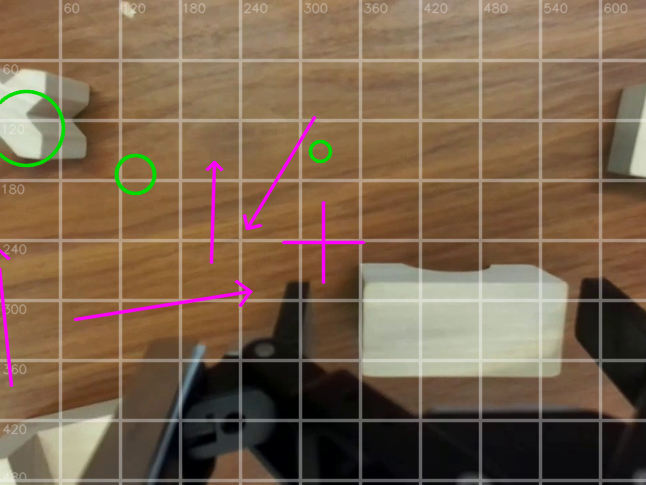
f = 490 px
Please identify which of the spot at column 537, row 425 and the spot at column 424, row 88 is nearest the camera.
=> the spot at column 537, row 425
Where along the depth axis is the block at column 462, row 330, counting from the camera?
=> 0.151 m
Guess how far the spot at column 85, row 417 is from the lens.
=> 0.187 m
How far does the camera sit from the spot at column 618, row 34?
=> 0.163 m
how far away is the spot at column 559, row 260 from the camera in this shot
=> 0.177 m
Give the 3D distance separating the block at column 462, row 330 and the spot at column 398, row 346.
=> 0.021 m
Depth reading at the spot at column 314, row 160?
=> 0.177 m
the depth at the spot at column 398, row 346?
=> 0.154 m
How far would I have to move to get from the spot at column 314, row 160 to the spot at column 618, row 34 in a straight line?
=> 0.114 m
